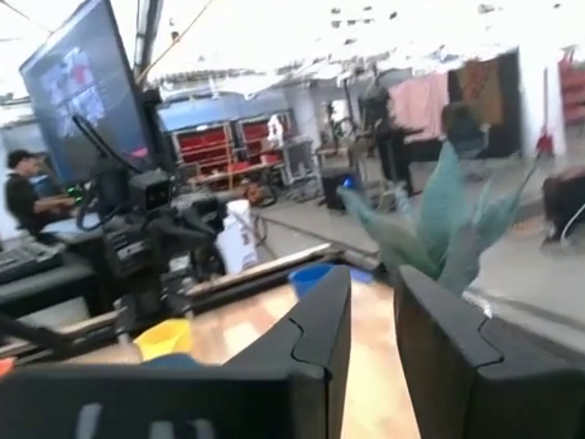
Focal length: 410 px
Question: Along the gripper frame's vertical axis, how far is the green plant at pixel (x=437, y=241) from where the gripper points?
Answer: You'd move 4.5in down.

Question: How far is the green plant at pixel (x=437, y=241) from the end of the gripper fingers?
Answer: 12.4in from the fingertips.

